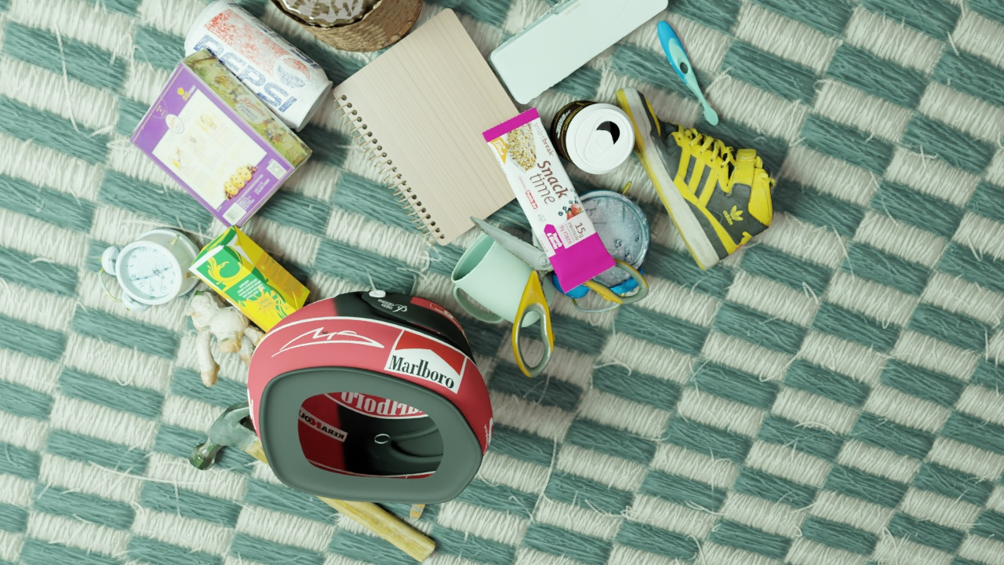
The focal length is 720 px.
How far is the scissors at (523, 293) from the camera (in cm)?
80.5
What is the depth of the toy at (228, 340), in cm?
83.9
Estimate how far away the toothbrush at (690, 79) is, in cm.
83.0
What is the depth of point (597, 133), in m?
0.746
